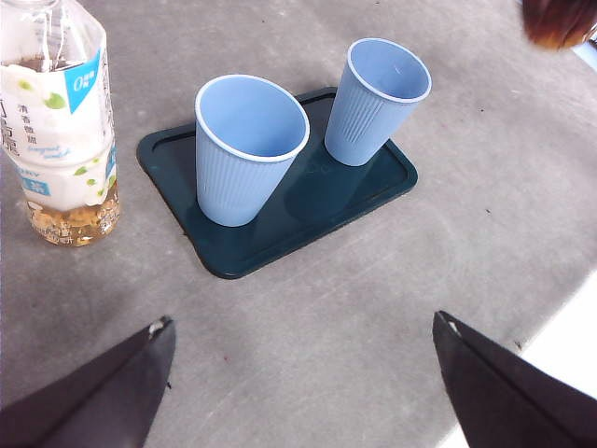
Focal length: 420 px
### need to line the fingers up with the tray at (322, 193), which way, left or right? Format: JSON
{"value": "right"}

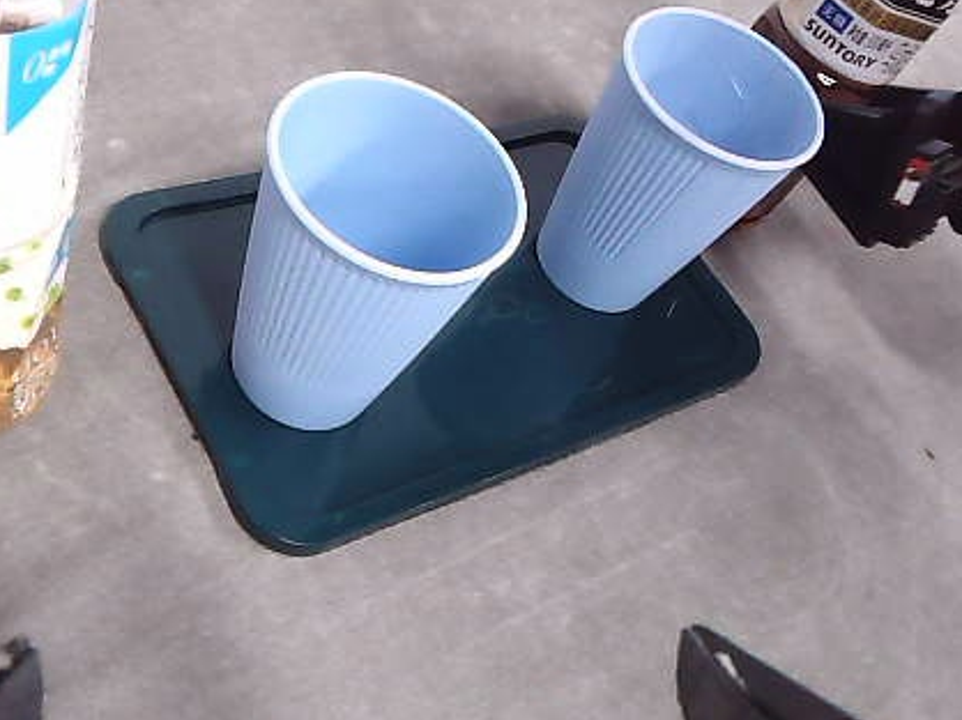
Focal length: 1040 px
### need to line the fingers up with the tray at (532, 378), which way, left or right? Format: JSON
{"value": "right"}

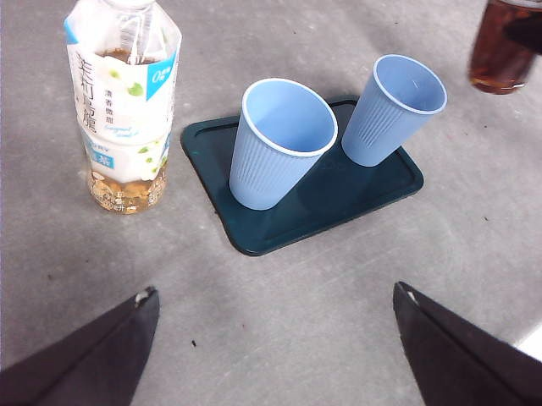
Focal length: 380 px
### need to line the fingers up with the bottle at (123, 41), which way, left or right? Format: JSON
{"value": "left"}

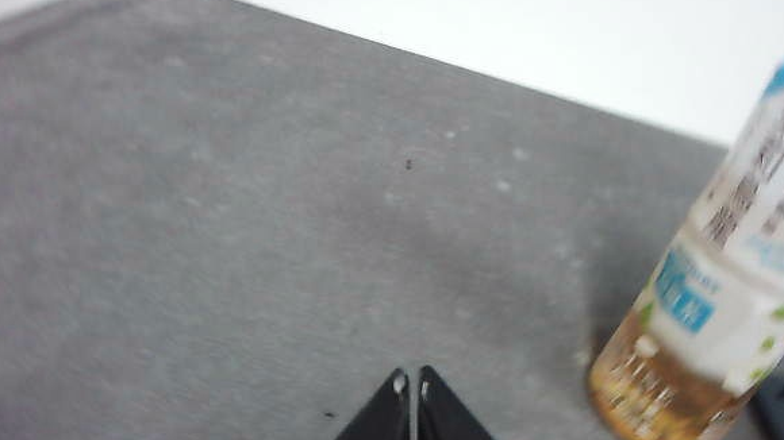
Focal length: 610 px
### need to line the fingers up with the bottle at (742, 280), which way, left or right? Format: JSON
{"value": "right"}

